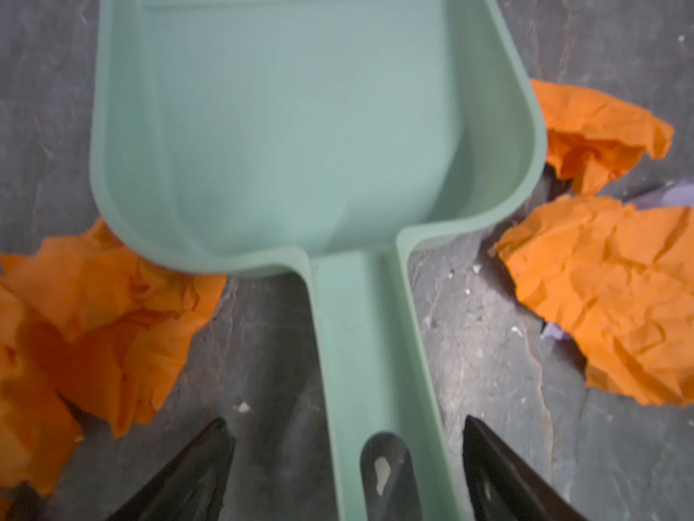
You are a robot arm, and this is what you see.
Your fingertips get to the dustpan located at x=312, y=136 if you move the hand 1.3 cm left, 7.8 cm up and 6.6 cm forward.
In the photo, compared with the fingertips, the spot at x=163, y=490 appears lower.
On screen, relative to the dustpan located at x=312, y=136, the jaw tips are lower.
